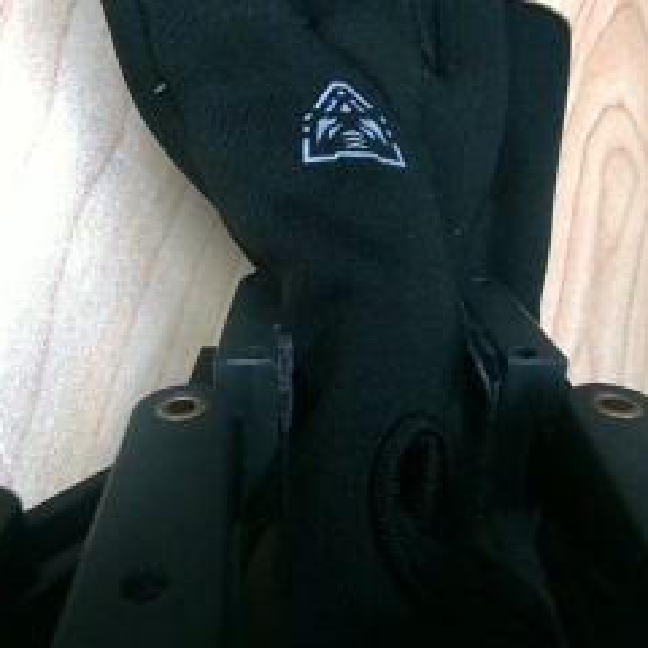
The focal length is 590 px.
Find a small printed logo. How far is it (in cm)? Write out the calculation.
Position in the image: (346, 128)
Endpoints: (306, 122), (387, 124)
Size in pixels = √((387 − 306)² + (124 − 122)²) = 81 px
Real size ≈ 1.3 cm
Distance from the camera = focal length × real size ÷ size in pixels = 590 × 1.3 ÷ 81 = 9.5 cm
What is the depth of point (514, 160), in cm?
12.5
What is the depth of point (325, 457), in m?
0.080
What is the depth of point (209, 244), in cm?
11.7
